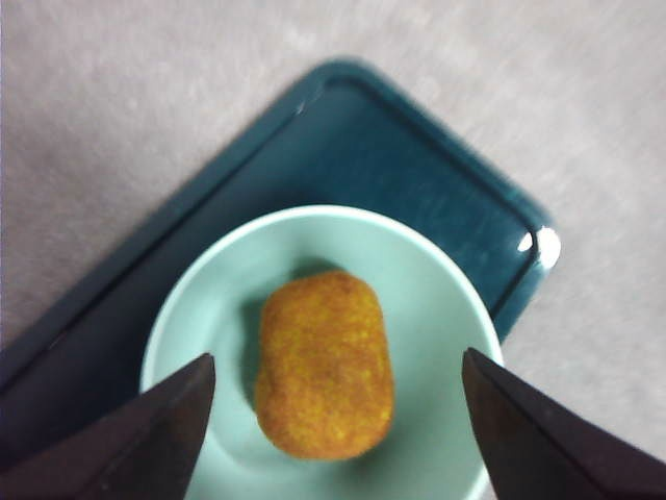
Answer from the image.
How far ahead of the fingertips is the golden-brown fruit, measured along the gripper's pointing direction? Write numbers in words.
Thirty-six millimetres
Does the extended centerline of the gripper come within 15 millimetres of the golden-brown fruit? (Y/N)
N
